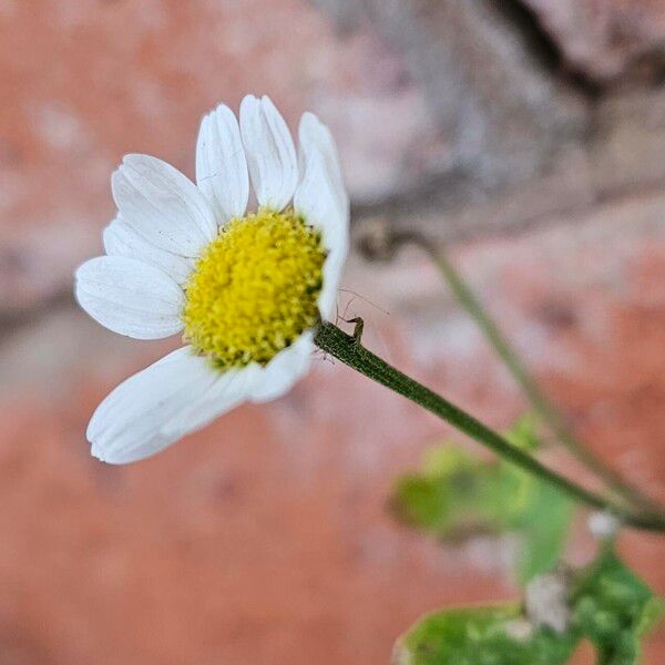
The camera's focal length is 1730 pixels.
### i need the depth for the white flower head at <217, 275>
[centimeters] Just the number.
9

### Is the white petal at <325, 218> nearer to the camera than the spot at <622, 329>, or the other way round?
white petal at <325, 218>

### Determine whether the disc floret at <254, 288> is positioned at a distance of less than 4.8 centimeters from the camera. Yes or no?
no

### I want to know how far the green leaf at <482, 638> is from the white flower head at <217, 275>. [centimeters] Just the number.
3

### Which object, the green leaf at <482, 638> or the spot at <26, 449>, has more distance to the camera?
spot at <26, 449>

